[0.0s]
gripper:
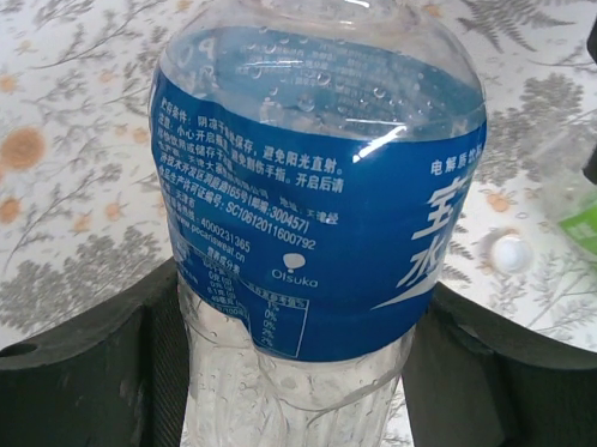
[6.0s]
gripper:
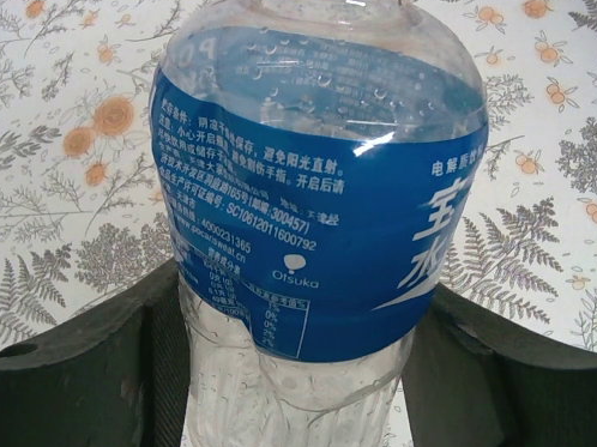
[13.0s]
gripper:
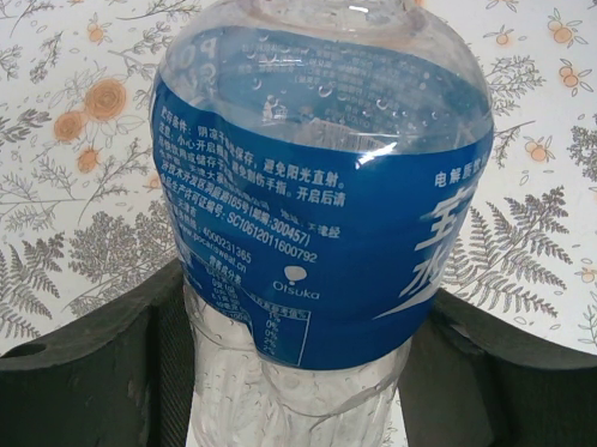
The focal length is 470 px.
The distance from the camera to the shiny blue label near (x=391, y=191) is 3 inches.
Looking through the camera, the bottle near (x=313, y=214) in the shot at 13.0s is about 3 inches away.
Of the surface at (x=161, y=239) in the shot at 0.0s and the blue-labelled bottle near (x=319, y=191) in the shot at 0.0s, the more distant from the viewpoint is the surface at (x=161, y=239) in the shot at 0.0s.
